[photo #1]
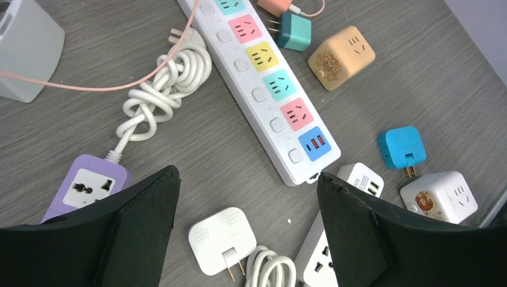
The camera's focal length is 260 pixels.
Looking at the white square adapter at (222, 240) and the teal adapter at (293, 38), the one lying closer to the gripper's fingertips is the white square adapter.
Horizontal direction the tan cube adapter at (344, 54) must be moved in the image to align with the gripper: left.
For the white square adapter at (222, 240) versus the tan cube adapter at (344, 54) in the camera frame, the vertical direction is down.
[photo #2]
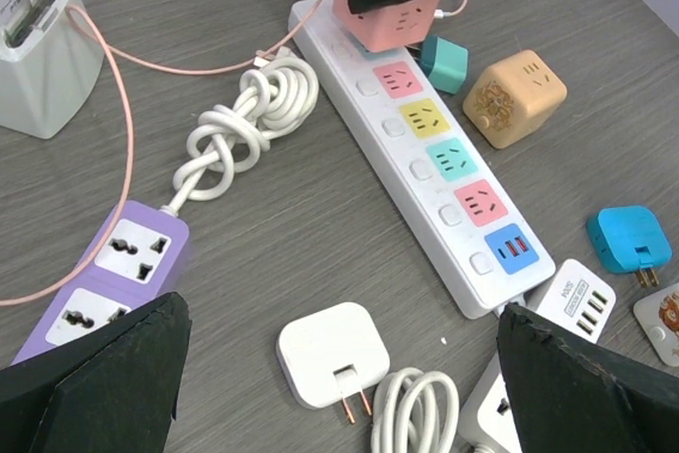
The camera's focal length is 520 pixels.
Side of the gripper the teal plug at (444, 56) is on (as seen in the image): right
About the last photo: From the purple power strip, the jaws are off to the right as seen in the photo.
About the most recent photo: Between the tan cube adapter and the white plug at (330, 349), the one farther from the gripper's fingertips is the tan cube adapter.
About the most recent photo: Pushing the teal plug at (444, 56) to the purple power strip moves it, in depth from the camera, closer
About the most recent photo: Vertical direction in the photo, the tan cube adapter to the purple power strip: down.
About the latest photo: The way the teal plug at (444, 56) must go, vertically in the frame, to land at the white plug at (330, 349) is down.
